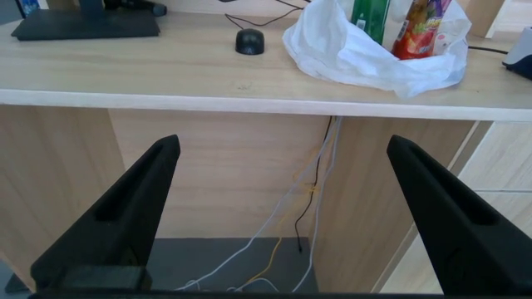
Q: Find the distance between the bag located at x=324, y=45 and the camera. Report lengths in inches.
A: 14.4 inches
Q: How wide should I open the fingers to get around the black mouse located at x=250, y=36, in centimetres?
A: 4.7 centimetres
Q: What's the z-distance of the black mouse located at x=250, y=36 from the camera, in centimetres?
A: 45.9 centimetres
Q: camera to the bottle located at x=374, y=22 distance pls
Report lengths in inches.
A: 17.4 inches
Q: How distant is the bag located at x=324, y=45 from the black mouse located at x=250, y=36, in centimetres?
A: 15.1 centimetres
